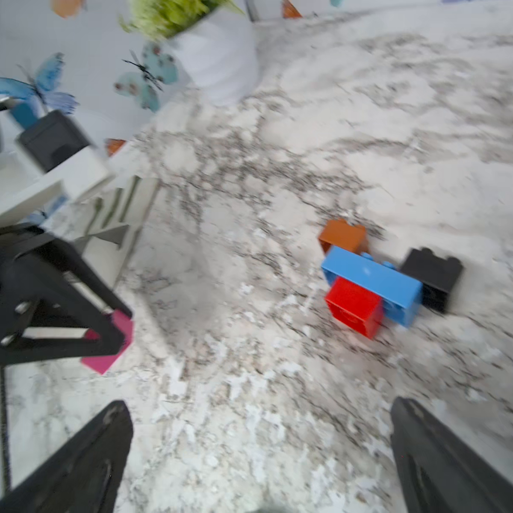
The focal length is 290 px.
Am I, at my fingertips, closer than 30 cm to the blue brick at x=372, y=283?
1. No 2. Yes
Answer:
2
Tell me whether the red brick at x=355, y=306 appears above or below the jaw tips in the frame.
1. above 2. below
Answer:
1
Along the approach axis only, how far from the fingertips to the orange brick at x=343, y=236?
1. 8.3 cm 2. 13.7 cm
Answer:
2
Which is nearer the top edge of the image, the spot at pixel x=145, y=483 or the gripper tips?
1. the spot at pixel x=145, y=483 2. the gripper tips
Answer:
2
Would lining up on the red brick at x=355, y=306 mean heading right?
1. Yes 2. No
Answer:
1
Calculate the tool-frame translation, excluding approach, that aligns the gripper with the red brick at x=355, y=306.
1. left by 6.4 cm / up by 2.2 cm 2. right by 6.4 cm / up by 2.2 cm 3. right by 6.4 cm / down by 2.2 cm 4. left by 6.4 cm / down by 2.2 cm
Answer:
3
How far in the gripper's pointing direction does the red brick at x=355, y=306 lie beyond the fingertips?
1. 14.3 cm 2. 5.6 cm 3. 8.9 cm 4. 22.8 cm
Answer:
3
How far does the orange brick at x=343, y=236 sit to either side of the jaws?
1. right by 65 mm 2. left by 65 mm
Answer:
1
